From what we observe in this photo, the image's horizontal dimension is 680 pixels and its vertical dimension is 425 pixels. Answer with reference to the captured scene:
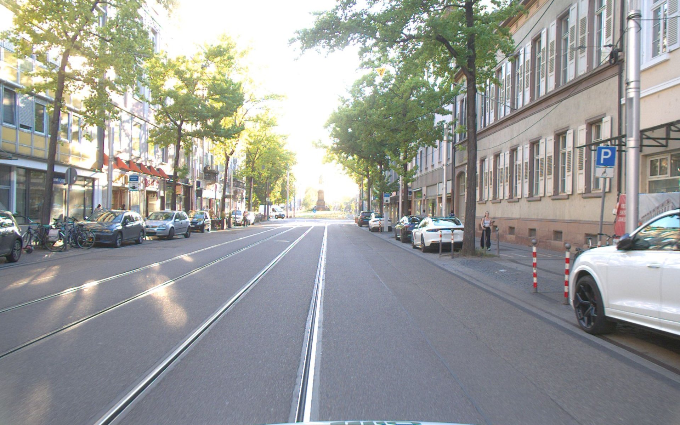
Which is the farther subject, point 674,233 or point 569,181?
point 569,181

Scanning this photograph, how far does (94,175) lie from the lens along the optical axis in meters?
32.8

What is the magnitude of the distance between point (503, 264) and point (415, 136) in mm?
20182

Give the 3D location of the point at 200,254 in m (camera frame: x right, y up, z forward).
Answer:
(-4.90, -1.45, 19.27)

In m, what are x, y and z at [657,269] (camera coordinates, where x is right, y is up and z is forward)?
(3.56, -0.66, 6.53)

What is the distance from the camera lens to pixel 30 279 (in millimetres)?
12175

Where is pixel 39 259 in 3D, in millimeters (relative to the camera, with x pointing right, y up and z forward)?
(-9555, -1491, 17855)

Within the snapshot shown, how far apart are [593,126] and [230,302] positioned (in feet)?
52.9

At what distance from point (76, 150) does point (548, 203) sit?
24337 mm

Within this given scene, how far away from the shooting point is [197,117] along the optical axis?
3464 centimetres

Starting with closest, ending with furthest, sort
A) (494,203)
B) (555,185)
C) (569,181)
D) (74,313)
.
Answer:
(74,313) → (569,181) → (555,185) → (494,203)

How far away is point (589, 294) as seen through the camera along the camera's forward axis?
26.4ft

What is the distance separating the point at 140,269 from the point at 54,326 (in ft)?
23.6

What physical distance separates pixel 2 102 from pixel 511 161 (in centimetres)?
2348

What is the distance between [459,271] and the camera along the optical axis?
15804 millimetres

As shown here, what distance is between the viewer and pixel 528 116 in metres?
26.6

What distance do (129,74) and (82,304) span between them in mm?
15836

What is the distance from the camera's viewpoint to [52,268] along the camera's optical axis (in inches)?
572

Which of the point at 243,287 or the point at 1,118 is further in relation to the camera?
the point at 1,118

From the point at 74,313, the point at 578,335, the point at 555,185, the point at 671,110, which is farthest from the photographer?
the point at 555,185

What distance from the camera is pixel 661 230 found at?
6.89m

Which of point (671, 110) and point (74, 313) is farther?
point (671, 110)

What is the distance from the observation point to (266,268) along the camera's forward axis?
1519 centimetres
